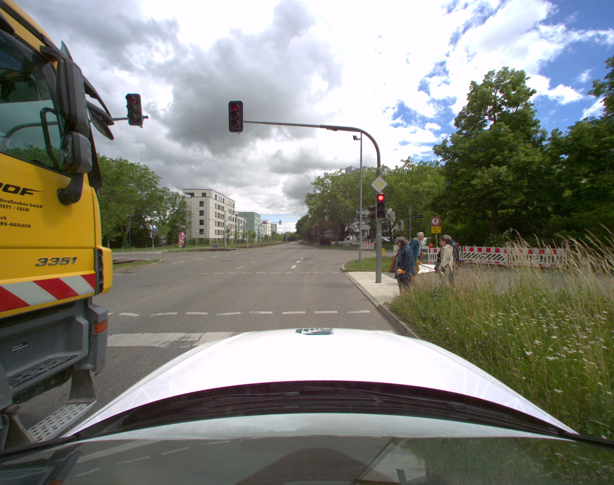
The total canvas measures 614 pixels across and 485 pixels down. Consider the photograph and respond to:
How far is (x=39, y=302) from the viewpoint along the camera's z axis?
1385mm

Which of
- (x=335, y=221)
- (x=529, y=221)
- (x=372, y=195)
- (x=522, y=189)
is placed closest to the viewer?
(x=522, y=189)

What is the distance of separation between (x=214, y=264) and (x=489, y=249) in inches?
670

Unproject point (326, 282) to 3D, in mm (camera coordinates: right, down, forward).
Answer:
(552, 1507, 8494)

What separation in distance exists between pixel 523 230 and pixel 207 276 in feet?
68.6

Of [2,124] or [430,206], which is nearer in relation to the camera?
[2,124]

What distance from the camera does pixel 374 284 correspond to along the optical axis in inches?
306

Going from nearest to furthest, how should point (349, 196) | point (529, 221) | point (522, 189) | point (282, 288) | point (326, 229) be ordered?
point (282, 288) → point (522, 189) → point (529, 221) → point (349, 196) → point (326, 229)

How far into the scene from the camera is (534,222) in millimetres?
13747

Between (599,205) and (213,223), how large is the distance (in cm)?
7854

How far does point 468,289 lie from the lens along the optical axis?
371 centimetres

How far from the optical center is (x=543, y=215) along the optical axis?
48.1ft

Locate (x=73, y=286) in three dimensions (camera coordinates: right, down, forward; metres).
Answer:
(-1.65, 0.31, 1.59)

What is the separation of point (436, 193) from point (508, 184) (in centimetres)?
375

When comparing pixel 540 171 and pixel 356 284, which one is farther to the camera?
pixel 540 171

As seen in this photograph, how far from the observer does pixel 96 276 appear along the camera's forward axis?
5.64 feet

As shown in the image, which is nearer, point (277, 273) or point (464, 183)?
point (277, 273)

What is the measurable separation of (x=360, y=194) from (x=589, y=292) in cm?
1164

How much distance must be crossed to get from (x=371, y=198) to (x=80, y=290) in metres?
41.5

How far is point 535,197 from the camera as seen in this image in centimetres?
1264

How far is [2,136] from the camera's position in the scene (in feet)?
3.95

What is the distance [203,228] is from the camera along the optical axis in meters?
71.5

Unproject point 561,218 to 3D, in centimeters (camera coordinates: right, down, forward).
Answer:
(1360, -121, 1247)
